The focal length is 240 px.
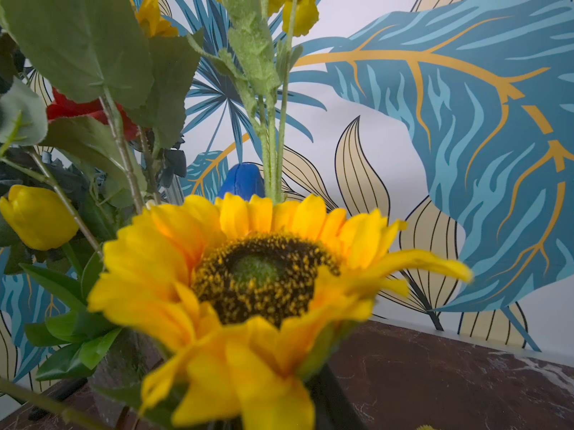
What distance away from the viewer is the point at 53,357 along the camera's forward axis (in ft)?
0.62

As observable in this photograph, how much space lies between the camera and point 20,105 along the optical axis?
0.453 ft

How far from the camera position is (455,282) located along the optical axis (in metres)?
0.41

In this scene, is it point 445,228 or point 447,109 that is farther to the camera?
point 445,228

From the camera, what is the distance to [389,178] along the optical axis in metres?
0.42

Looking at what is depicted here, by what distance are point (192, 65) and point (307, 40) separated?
306mm

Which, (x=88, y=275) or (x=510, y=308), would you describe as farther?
(x=510, y=308)

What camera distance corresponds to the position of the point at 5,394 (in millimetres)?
447

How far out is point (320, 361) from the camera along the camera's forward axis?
67mm

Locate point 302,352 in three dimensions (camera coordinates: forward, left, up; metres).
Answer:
(0.064, -0.004, -0.034)

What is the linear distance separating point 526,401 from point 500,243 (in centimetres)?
17.5

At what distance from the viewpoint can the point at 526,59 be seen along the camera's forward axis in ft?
1.00

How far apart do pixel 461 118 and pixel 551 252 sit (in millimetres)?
198

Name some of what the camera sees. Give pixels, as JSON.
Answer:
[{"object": "dark-centred sunflower", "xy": [254, 275]}]

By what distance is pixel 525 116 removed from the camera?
31.9 centimetres

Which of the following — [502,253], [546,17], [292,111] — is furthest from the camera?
[292,111]

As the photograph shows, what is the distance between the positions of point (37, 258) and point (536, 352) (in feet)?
1.93

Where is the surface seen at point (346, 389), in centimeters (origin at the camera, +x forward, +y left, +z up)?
(34.5, -8.1, -22.5)
